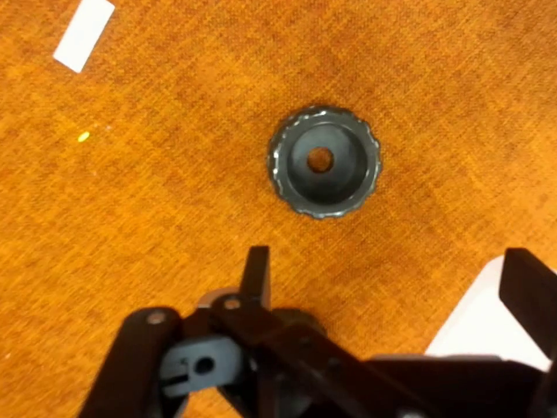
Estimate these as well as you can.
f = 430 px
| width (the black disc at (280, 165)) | 62 millimeters |
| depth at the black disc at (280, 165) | 232 millimeters |
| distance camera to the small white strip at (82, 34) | 211 millimeters |
